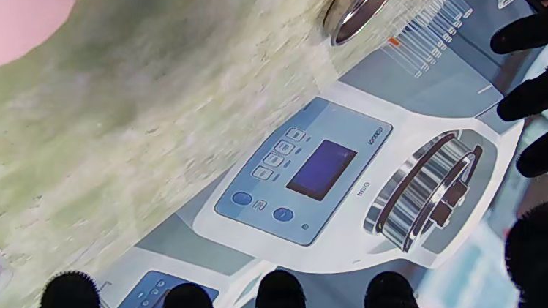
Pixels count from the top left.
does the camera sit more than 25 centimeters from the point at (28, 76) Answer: no
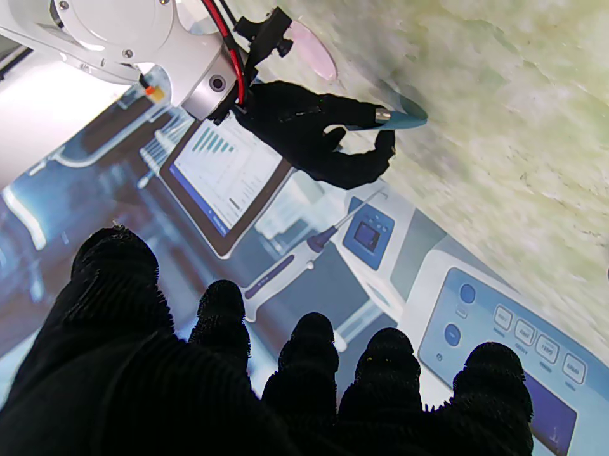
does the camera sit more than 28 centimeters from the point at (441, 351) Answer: yes
